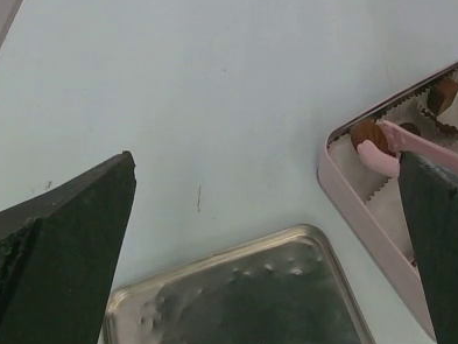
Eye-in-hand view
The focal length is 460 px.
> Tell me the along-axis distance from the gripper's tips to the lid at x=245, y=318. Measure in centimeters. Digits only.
1.5
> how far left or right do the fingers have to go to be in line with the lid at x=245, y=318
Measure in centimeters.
left by 1.7
